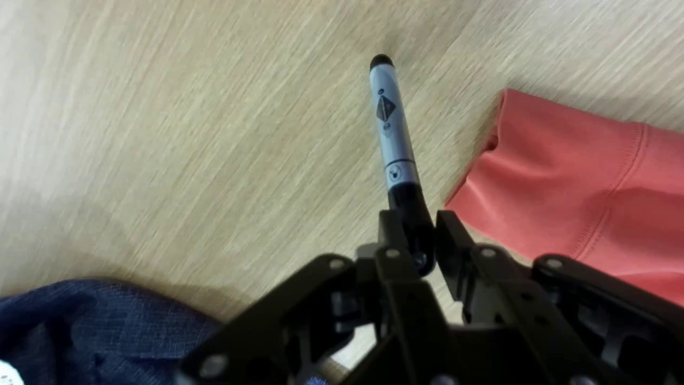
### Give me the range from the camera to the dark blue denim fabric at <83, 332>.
32.6 cm

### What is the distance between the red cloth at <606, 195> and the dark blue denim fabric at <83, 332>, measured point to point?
39.5 cm

